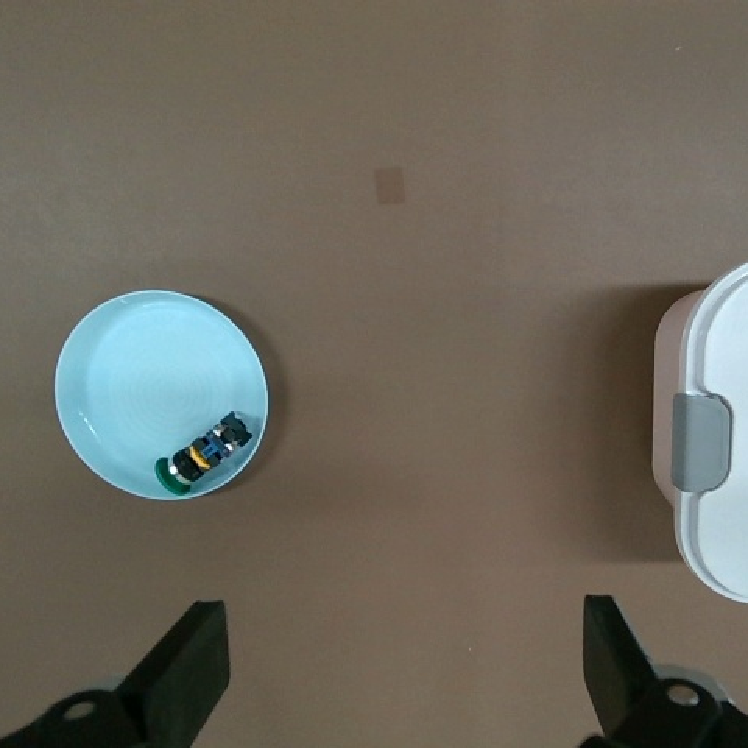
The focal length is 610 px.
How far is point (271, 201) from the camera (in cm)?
51.5
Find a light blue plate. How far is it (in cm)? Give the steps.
Pixel: (153, 366)
Edge pixels: (84, 317), (238, 472)
Apparent size = sqrt((238 - 84)^2 + (472 - 317)^2) = 218 px
Real size ≈ 18.4 cm
Depth = focal length * real size / apparent size = 610 * 18.4 / 218 = 51.5 cm
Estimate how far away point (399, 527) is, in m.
0.56
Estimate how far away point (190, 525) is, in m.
0.56
